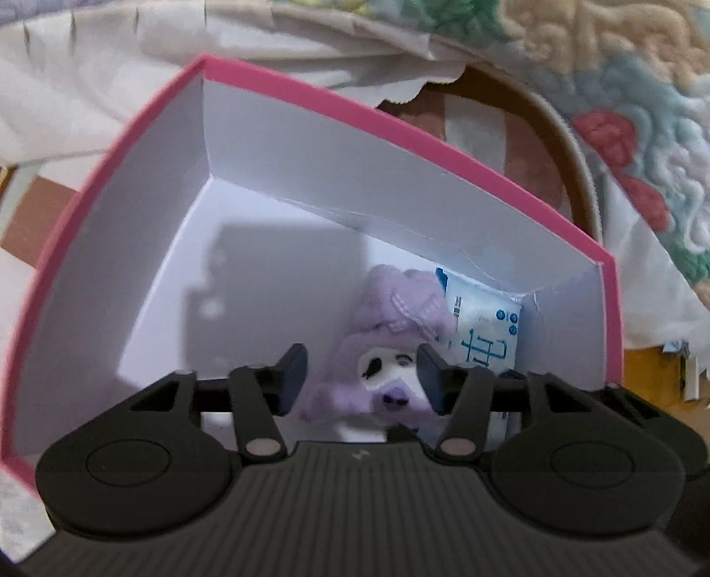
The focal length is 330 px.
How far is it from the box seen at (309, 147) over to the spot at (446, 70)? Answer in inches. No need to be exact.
Approximately 5 inches
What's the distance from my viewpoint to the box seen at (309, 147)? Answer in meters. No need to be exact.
Approximately 0.17 meters
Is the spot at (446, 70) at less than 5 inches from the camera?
No
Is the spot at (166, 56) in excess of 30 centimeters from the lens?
No
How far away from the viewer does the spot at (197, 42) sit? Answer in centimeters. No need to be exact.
Approximately 16 centimeters
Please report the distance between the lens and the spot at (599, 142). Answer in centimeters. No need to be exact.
Approximately 15 centimeters
